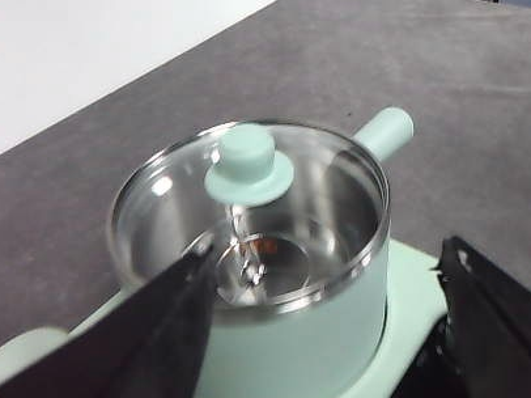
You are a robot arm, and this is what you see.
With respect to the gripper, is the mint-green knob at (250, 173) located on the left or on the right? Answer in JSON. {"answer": "left"}
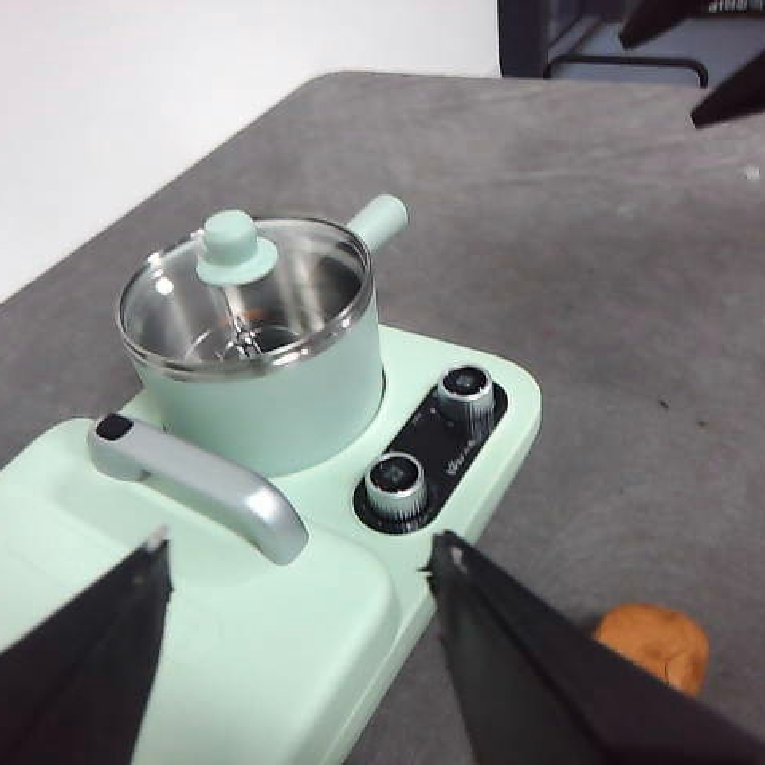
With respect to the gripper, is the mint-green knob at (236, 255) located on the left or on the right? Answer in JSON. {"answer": "left"}
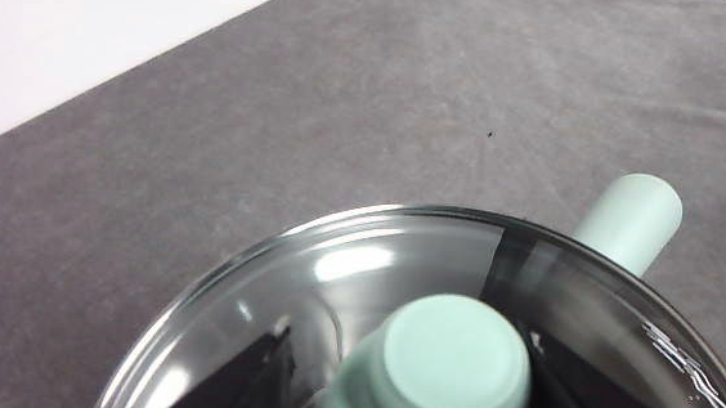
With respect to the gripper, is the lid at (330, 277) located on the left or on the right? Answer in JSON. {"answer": "left"}
